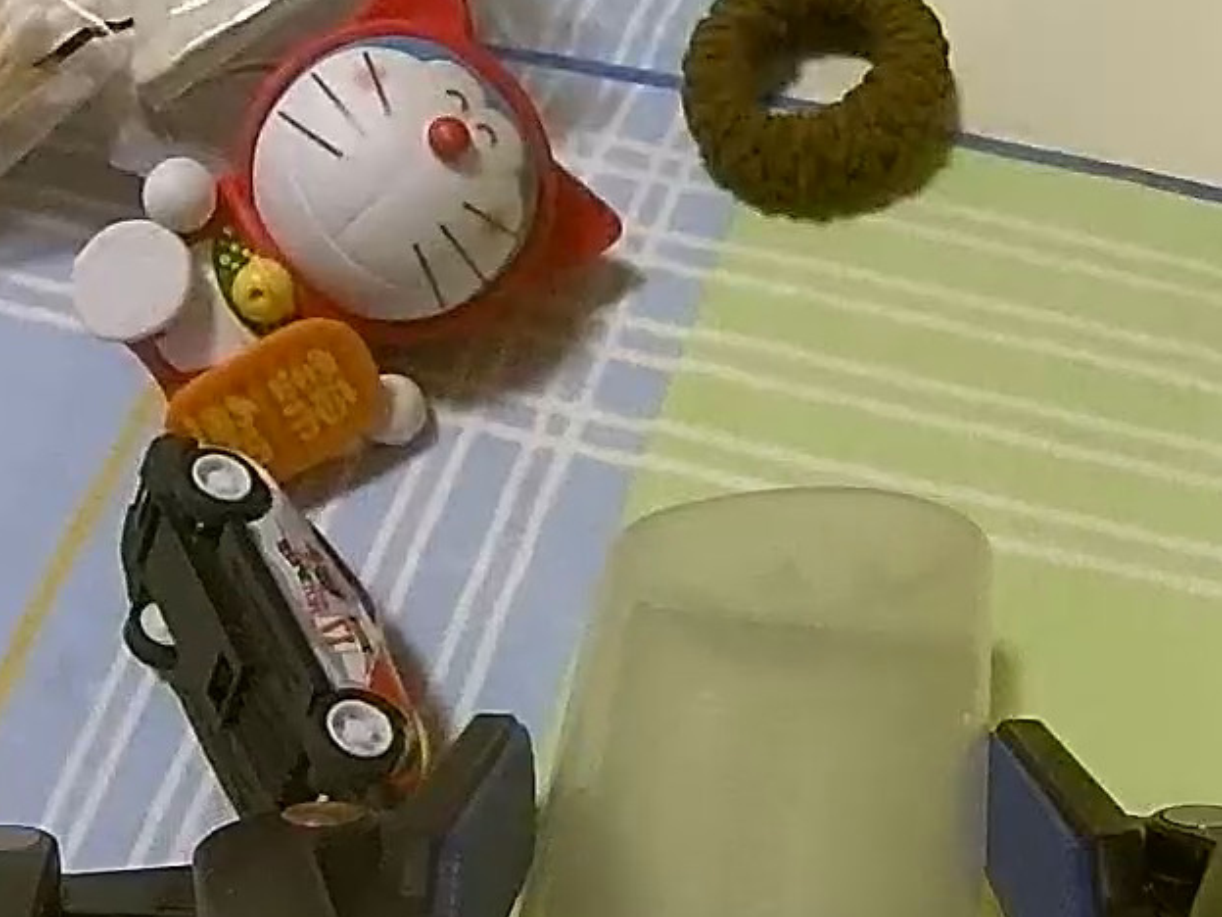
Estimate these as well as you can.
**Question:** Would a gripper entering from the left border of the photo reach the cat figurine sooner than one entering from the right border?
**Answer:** yes

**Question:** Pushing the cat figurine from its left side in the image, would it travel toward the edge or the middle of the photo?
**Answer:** the middle

